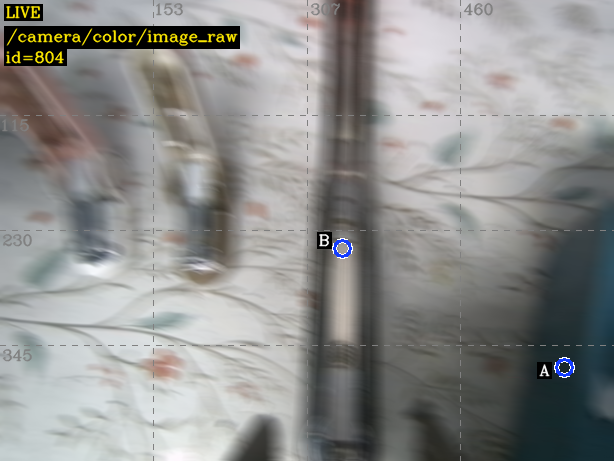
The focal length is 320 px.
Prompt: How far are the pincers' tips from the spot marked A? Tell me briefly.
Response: approx 89 mm

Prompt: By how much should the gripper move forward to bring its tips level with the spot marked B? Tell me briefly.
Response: Still 78 mm.

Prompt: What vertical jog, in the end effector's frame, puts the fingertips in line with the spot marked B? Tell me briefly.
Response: Moving 18 mm up aligns it.

